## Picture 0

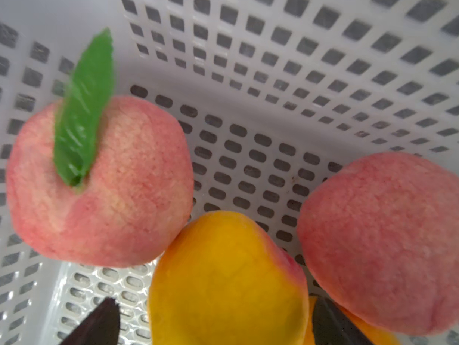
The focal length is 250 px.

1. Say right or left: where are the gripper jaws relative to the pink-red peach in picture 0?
right
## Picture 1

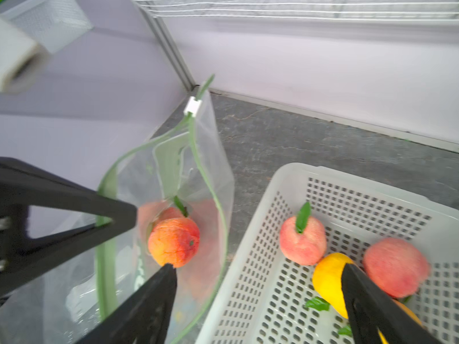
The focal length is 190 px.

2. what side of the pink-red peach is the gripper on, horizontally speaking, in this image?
left
